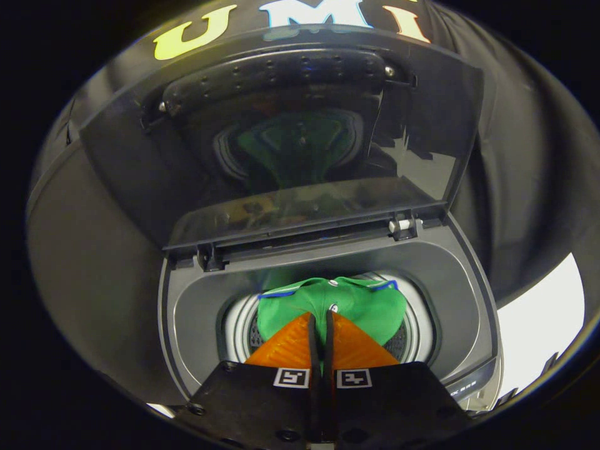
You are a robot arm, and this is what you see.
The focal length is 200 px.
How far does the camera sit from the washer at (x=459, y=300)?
around 15.8 cm
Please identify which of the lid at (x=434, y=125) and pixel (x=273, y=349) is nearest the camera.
pixel (x=273, y=349)
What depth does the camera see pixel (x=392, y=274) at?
around 23.9 cm
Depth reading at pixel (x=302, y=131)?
around 13.6 cm
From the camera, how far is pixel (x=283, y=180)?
around 17.1 cm
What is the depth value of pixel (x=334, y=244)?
around 22.1 cm
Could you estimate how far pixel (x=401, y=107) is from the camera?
around 11.8 cm
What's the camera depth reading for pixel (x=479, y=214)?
around 54.1 cm
